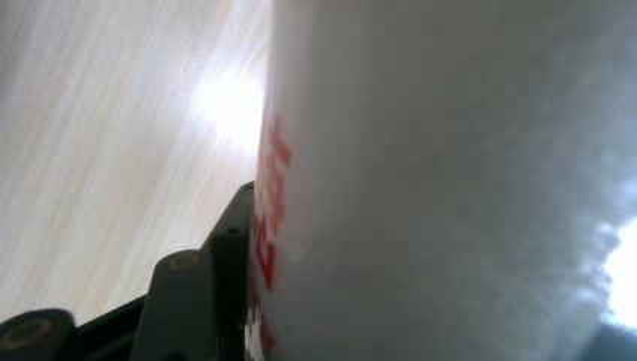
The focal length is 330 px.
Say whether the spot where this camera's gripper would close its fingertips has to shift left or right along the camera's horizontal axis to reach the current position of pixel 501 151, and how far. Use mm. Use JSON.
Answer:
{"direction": "right", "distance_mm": 18}

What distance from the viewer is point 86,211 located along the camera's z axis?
177 millimetres

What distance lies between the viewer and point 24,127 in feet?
0.437

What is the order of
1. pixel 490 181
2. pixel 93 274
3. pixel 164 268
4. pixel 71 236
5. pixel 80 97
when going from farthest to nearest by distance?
pixel 93 274 → pixel 71 236 → pixel 80 97 → pixel 164 268 → pixel 490 181

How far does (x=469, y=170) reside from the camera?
4.8cm

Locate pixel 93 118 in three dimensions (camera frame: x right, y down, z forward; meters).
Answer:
(-0.110, -0.031, 0.160)

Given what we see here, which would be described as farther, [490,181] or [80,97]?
[80,97]

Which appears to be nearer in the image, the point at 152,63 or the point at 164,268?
the point at 164,268

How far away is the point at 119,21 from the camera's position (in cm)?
15.3

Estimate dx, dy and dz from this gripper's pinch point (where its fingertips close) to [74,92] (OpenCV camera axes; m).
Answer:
(-0.119, -0.046, 0.034)

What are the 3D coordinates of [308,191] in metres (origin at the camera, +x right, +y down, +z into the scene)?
(-0.002, 0.002, 0.060)

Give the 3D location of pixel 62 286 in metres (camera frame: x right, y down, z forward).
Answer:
(-0.143, 0.059, 0.182)

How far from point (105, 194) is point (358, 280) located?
7.13 inches

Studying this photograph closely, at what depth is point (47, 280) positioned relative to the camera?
171 mm

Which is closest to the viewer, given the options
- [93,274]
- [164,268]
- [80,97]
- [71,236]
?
[164,268]

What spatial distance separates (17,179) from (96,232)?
6.0cm

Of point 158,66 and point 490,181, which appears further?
point 158,66

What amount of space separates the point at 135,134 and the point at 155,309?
0.154m

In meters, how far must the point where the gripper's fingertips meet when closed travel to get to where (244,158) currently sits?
0.240

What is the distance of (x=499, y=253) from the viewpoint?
0.164ft

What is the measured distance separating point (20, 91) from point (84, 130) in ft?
0.107

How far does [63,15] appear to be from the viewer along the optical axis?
13.1cm

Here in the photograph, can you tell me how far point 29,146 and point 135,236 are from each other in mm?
101

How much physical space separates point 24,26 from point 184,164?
13.1 cm

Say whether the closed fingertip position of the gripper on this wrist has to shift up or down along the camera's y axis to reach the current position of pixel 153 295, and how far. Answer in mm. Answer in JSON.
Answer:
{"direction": "down", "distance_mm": 17}

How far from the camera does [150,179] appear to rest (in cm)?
21.5

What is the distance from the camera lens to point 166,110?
203mm
